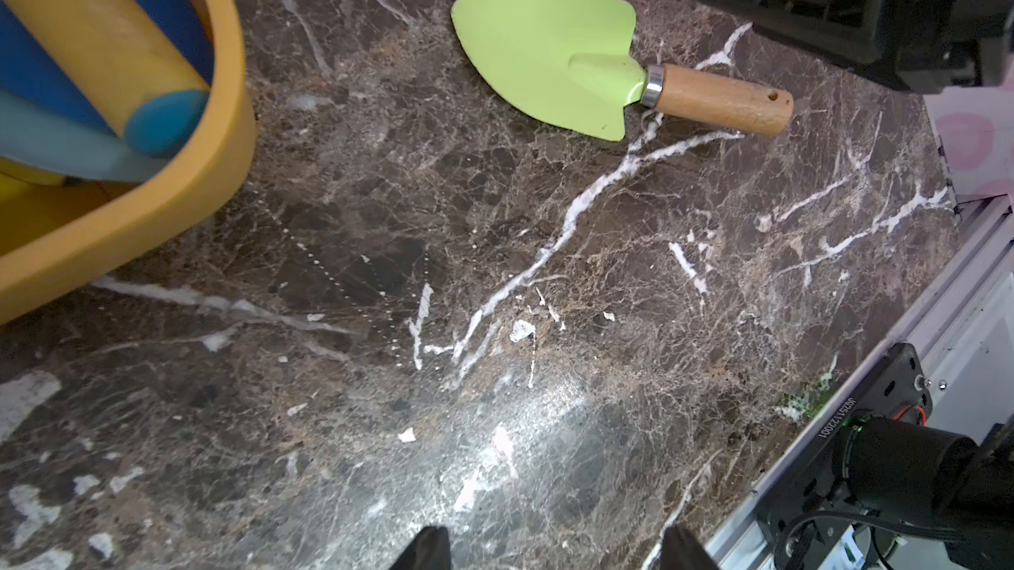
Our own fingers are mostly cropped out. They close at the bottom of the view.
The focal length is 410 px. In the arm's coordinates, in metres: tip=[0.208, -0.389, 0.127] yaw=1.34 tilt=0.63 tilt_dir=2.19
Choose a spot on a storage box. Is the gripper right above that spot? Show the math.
Storage box: pixel (145, 223)
Spot straight below the gripper: (456, 428)
Gap right in the image: about -0.092 m
Gap up in the image: about 0.075 m
Image right, in the arm's axes = (cos(yaw), sin(yaw)) = (cos(1.34), sin(1.34)) = (0.229, 0.973)
Image up, in the arm's axes = (-sin(yaw), cos(yaw)) = (-0.973, 0.229)
Move = gap right * image right + gap up * image up = -0.092 * (0.229, 0.973) + 0.075 * (-0.973, 0.229) = (-0.094, -0.072) m
Goal = tip + move = (0.208, -0.389) + (-0.094, -0.072) = (0.114, -0.461) m
Distance to move = sqrt((-0.094)^2 + (-0.072)^2) = 0.118 m
Lined up (within 0.02 m)? 0.118 >= 0.02, so no
